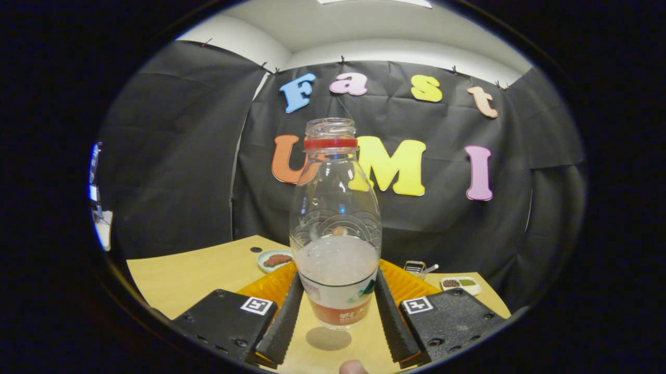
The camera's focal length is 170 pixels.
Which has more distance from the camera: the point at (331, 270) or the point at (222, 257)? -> the point at (222, 257)
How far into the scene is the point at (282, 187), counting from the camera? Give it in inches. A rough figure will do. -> about 36 inches
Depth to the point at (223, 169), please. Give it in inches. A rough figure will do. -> about 37 inches
